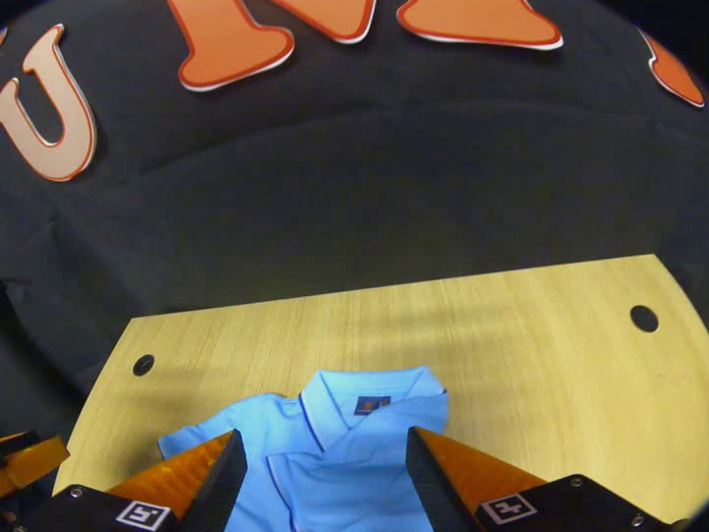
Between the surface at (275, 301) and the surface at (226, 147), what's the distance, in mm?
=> Between the surface at (275, 301) and the surface at (226, 147), the distance is 314 mm.
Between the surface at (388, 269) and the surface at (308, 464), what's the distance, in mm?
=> Between the surface at (388, 269) and the surface at (308, 464), the distance is 313 mm.
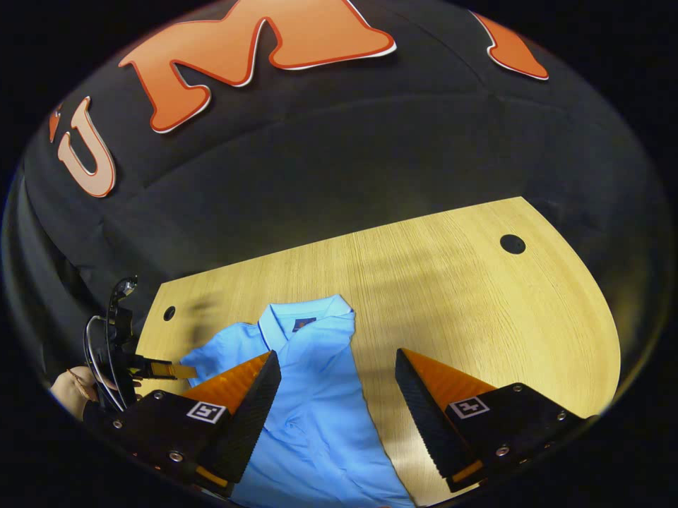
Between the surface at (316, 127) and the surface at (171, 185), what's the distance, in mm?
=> Between the surface at (316, 127) and the surface at (171, 185), the distance is 272 mm.
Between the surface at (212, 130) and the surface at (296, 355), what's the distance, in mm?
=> Between the surface at (212, 130) and the surface at (296, 355), the distance is 404 mm.
